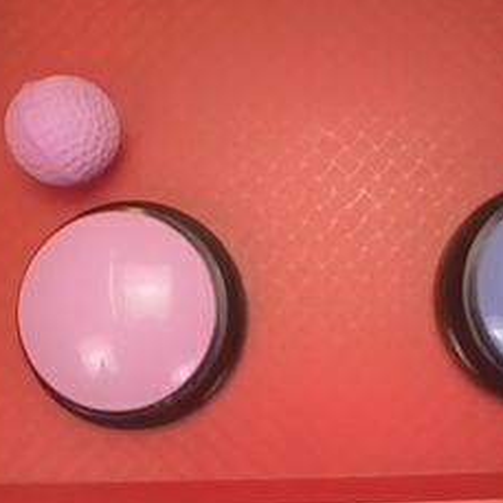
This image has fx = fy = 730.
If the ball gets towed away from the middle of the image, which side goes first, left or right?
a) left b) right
a

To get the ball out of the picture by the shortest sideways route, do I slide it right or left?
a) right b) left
b

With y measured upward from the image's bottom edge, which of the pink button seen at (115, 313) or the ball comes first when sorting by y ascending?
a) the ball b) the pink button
b

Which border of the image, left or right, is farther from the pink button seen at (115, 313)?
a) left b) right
b

